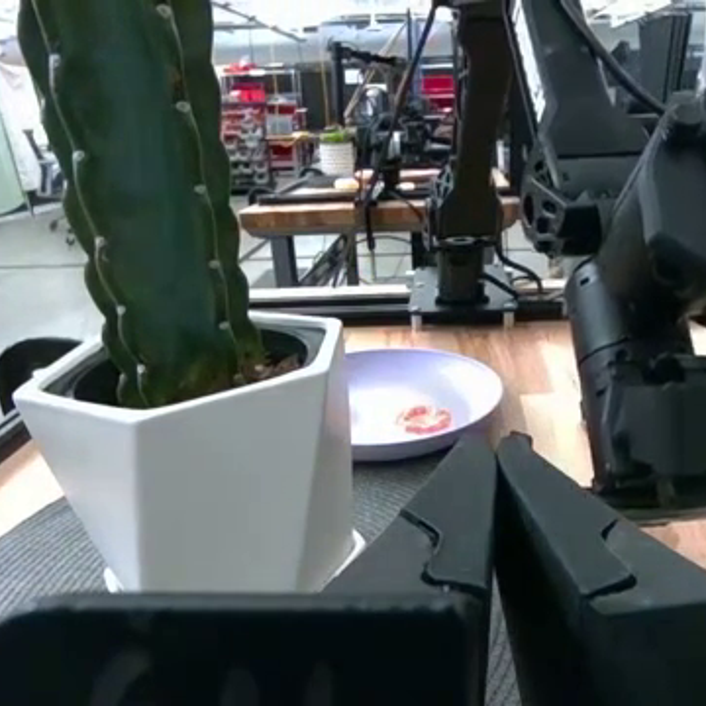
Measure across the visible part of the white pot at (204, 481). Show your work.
Physical size: about 12.6 cm
Opposite edges: (53, 473), (350, 445)
Size in pixels = sqrt((350 - 53)^2 + (473 - 445)^2) = 298 px
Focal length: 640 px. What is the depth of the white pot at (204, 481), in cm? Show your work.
Depth = focal length * physical size / size in pixels = 640 * 12.6 / 298 = 27.1 cm
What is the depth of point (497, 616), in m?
0.308
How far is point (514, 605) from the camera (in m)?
0.086
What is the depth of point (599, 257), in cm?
29.2
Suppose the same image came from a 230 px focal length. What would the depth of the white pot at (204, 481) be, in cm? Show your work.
Depth = focal length * physical size / size in pixels = 230 * 12.6 / 298 = 9.7 cm
